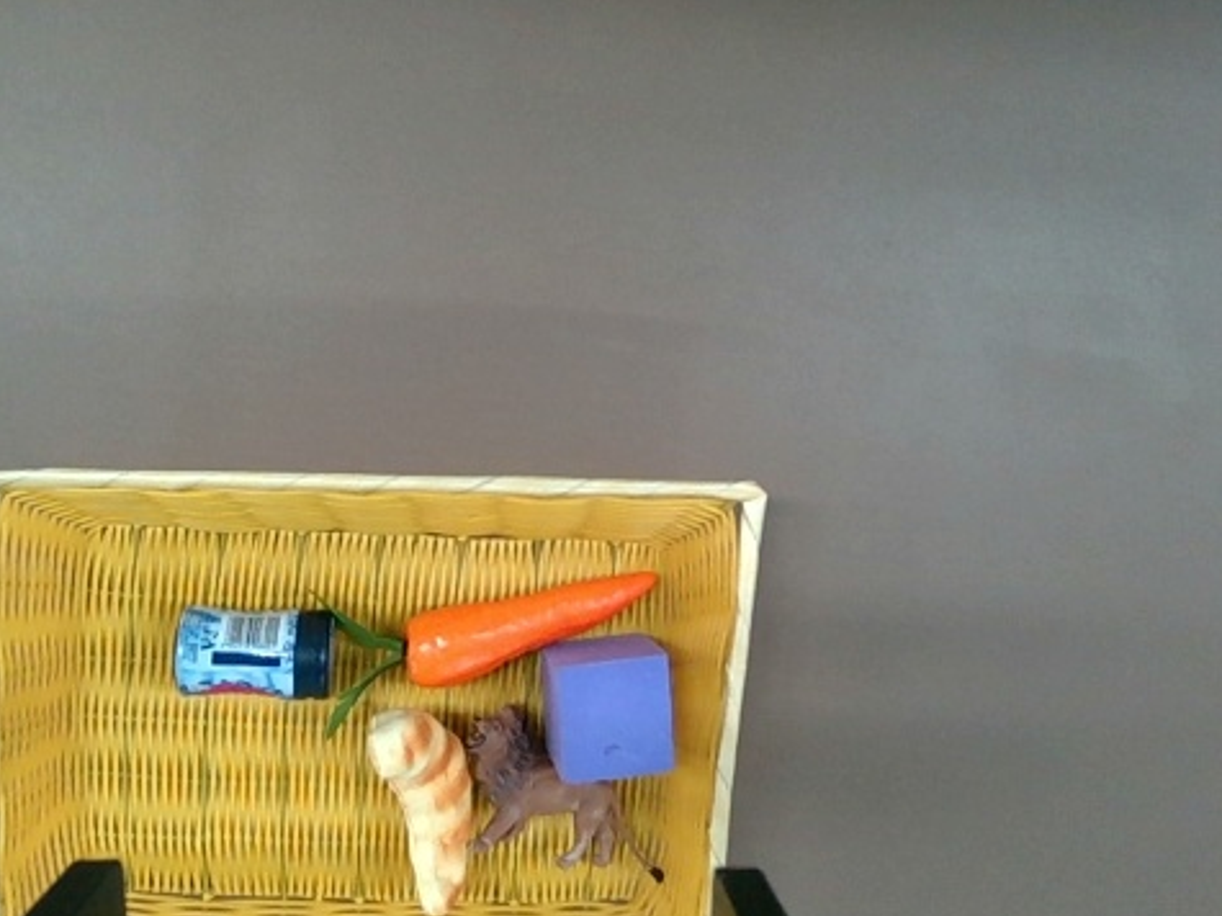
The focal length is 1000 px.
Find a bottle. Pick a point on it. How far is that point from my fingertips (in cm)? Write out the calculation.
Where the fingertips would meet: pixel (429, 889), depth: about 16.4 cm
Bottle: pixel (227, 652), depth: about 50.3 cm
Forward = object depth - fingertip depth = 50.3 - 16.4 = 33.9 cm
Right of the fingertips: about -12.4 cm
Down from the fingertips: about 0.4 cm
Straight-line distance = sqrt(forward^2 + right^2 + down^2) = sqrt(33.9^2 + (-12.4)^2 + 0.4^2) = 36.1 cm
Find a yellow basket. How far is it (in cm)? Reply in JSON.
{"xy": [250, 829], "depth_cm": 56.6}
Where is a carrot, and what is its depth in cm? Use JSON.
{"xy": [456, 644], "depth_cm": 52.2}
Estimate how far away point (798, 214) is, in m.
0.533
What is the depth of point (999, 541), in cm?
56.3
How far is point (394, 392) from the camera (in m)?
0.535
